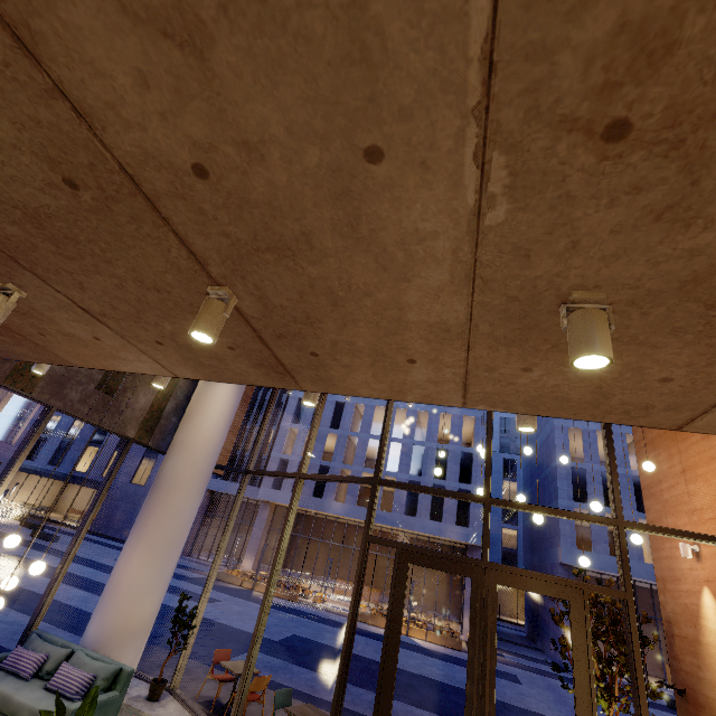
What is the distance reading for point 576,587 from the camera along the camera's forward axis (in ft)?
17.8

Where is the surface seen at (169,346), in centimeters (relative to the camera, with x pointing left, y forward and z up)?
(169, 321, 11)

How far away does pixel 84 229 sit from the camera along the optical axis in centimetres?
201

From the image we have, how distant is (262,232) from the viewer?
1.74 m

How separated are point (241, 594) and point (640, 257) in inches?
1057

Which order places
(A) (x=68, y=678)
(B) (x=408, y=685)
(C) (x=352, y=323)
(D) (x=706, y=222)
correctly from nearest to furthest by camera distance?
1. (D) (x=706, y=222)
2. (C) (x=352, y=323)
3. (A) (x=68, y=678)
4. (B) (x=408, y=685)

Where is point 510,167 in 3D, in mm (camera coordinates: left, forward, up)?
(-523, 1226, 653)

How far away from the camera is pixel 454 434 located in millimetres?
30891

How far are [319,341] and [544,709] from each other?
19.0m

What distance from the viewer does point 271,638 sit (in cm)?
1458

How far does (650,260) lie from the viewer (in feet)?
4.69

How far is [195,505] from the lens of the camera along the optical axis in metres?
8.48

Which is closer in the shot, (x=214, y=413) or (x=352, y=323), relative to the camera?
(x=352, y=323)

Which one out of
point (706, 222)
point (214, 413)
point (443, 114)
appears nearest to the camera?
point (443, 114)

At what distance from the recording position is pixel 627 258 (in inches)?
57.0

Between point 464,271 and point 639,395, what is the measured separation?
160cm

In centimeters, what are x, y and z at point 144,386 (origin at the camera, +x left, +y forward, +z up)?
(523, 879, -70)

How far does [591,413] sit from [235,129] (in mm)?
2859

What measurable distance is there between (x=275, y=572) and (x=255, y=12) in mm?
8467

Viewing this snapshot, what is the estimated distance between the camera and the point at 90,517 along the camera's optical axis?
7715 mm

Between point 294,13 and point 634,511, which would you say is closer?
point 294,13

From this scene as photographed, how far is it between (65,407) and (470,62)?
346 inches

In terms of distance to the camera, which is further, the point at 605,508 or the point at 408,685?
the point at 605,508
